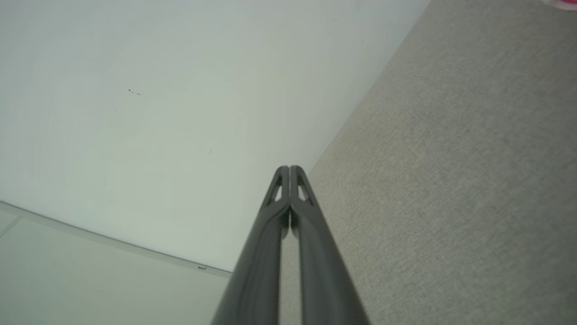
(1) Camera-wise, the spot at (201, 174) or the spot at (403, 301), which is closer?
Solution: The spot at (403, 301)
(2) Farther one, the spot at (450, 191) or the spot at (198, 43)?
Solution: The spot at (198, 43)
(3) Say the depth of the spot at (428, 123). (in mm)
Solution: 228 mm
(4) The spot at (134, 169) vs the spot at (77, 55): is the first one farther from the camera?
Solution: Yes
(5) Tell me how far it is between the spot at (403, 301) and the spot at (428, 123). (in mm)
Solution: 171 mm
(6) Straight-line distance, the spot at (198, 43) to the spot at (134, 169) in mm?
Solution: 490 mm
